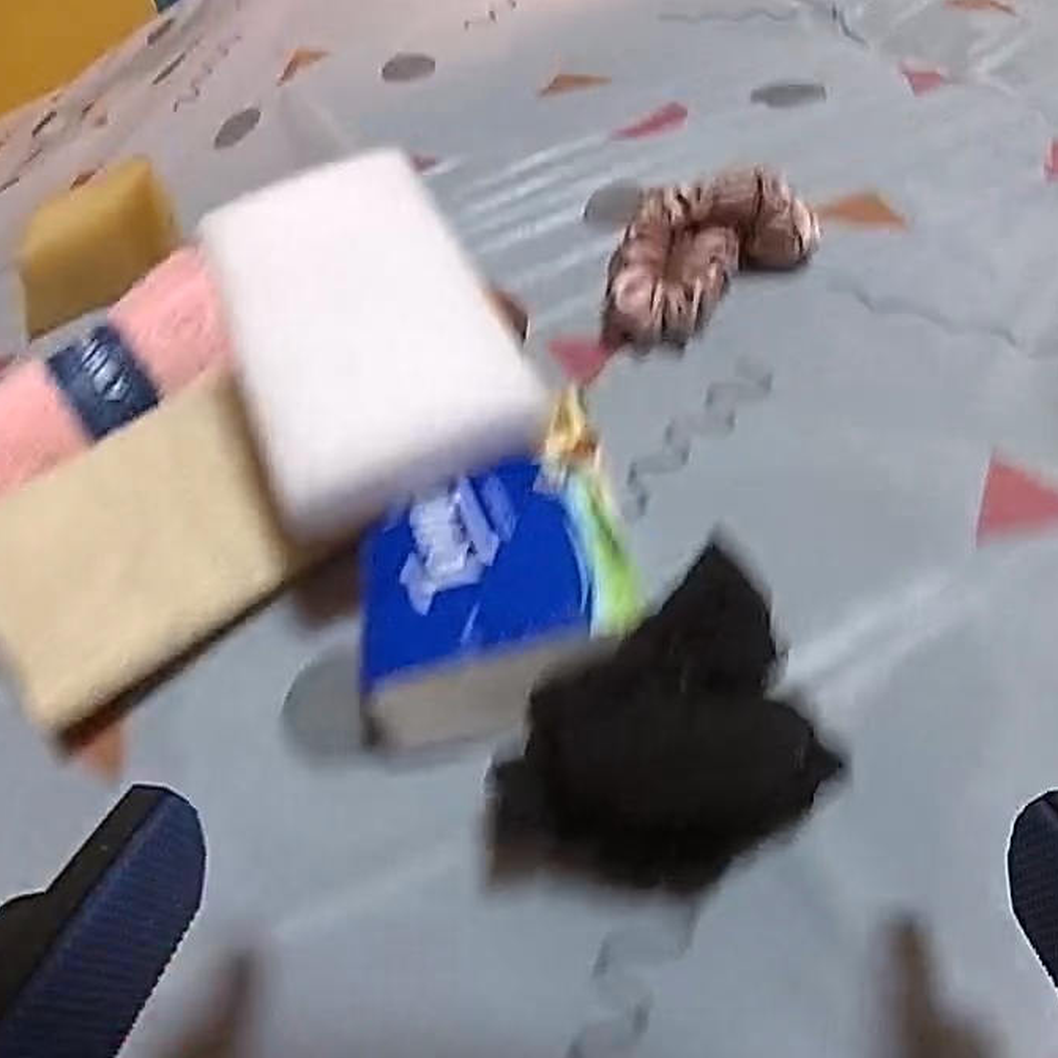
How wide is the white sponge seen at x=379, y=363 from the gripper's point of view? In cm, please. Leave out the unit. 5.7
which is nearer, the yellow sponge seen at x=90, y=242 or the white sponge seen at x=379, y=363 white sponge
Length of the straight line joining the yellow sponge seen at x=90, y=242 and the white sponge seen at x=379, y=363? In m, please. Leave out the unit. 0.237
